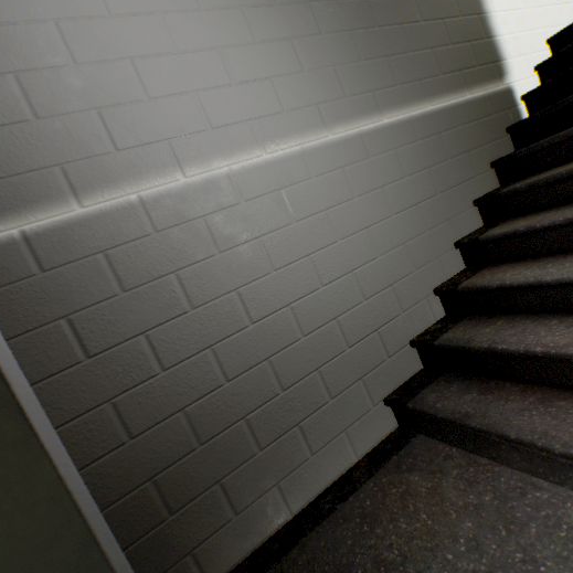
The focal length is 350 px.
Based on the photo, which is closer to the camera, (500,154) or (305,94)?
(305,94)

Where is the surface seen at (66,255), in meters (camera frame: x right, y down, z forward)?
(-0.77, -0.11, 1.26)

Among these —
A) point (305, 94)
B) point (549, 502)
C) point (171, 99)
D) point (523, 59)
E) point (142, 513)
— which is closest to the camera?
point (549, 502)

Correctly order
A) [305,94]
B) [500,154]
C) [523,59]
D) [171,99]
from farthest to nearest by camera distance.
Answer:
[523,59] → [500,154] → [305,94] → [171,99]

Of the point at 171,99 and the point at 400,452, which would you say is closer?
the point at 171,99

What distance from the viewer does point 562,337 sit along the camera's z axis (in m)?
1.33

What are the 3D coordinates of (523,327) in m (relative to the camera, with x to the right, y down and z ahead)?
(1.04, 0.18, 1.53)

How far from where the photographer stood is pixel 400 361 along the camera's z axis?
1.87 m

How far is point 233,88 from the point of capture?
1594 millimetres

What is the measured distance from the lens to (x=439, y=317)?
203 cm

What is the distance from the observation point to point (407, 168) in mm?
2022

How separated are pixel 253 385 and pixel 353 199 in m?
1.06

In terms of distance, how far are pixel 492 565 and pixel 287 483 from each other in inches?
31.4

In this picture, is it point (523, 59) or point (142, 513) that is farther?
point (523, 59)

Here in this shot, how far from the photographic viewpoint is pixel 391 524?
1288 millimetres

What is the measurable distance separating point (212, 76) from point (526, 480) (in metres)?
2.01

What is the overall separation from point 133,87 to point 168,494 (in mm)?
1574

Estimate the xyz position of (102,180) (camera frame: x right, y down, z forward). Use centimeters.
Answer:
(-69, -39, 133)

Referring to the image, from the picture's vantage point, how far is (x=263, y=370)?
1537 mm

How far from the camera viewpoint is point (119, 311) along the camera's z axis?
1316mm

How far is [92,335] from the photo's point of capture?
1.27m

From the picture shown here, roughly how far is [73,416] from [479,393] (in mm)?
1597

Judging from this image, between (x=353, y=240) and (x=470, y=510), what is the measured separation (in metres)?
1.22
